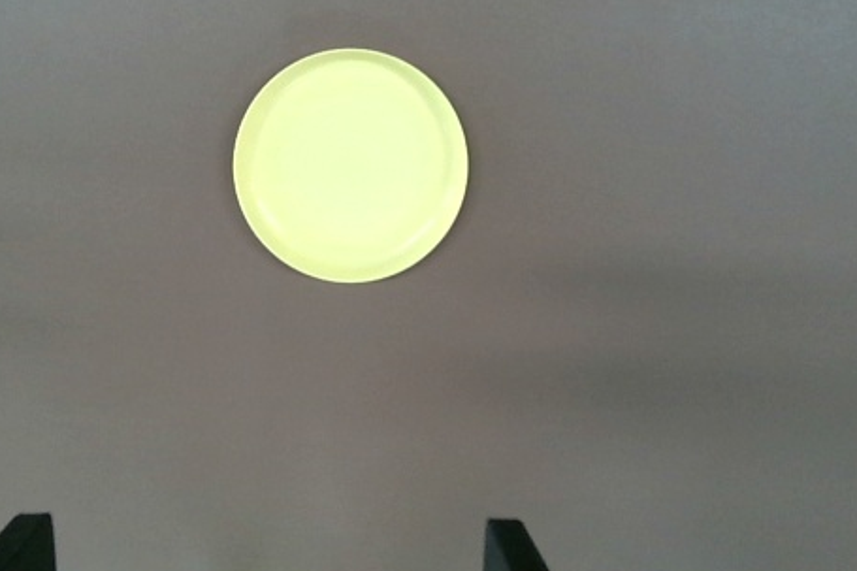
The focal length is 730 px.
Operator: For my lab report, what is the width of the yellow plate seen at (x=349, y=146)?
Options: 8.8 cm | 38.3 cm | 18.4 cm
Robot: 18.4 cm
Operator: i need the depth for the yellow plate seen at (x=349, y=146)
Options: 89.8 cm | 58.2 cm | 138.4 cm
Robot: 58.2 cm
